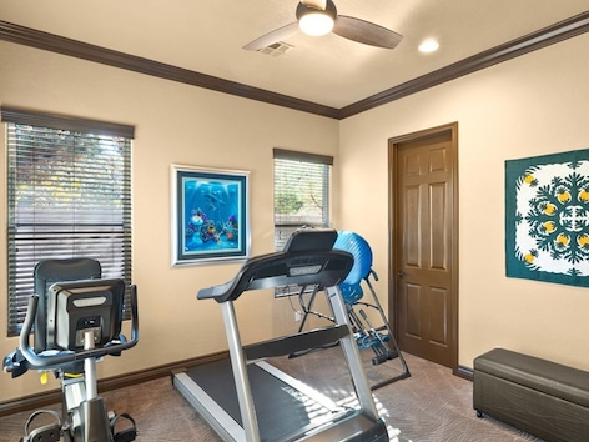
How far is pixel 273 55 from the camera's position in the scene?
3.44m

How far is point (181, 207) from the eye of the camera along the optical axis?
380 cm

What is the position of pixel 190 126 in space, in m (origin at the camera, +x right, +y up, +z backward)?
(-1.05, 0.96, -3.91)

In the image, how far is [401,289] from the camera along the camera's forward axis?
4282mm

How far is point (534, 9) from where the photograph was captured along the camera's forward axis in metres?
2.59

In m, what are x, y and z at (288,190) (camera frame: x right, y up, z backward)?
(-0.06, 0.38, -4.63)

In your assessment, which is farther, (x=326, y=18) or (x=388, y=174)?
(x=388, y=174)

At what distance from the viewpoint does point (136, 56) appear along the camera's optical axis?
354cm

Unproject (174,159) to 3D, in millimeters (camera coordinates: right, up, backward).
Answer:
(-1181, 610, -3796)

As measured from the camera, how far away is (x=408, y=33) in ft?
9.72

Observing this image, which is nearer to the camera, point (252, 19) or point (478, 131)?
point (252, 19)

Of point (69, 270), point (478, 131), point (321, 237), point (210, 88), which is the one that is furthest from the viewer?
point (210, 88)

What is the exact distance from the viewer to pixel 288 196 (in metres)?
4.64

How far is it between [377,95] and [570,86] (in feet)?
6.73

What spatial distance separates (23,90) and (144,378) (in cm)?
267

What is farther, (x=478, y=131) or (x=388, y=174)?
(x=388, y=174)

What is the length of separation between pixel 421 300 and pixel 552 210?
167 centimetres

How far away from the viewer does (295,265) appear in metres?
2.17

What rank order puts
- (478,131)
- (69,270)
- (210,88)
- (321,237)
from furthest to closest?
(210,88) > (478,131) > (69,270) > (321,237)

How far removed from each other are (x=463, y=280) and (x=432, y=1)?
7.87ft

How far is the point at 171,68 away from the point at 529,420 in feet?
13.8

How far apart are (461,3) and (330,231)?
1.89 metres

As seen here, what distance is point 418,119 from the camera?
156 inches
